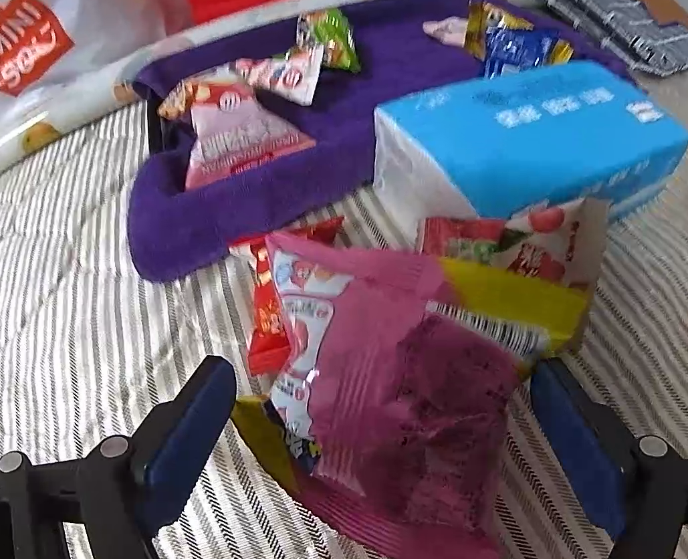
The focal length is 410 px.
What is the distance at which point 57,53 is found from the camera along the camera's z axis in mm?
263

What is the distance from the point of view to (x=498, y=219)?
0.129 metres

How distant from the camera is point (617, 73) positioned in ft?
0.740

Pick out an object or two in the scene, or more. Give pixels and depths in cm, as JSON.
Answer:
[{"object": "striped bed cover", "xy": [57, 321], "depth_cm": 19.3}, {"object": "blue tissue pack", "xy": [525, 140], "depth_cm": 14.6}, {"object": "purple towel", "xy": [257, 200], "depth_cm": 19.1}, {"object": "magenta snack packet", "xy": [391, 388], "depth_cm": 9.5}]

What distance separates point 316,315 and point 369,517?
66 millimetres

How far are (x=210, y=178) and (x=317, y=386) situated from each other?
144 millimetres

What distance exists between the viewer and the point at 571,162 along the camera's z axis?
0.139m

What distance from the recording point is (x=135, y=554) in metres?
0.046

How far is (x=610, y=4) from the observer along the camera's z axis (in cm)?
33.3

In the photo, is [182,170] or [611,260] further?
[182,170]

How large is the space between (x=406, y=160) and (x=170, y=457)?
5.56 inches

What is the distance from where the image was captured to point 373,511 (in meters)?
0.110

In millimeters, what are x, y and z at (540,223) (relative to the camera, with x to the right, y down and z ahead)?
(65, -18, 124)

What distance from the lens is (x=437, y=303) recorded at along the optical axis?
0.360ft

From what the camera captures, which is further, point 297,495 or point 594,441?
point 297,495

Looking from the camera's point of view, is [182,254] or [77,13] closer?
[182,254]

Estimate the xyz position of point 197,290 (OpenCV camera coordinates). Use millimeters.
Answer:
(-73, 6, 196)

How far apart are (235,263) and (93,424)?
0.355ft
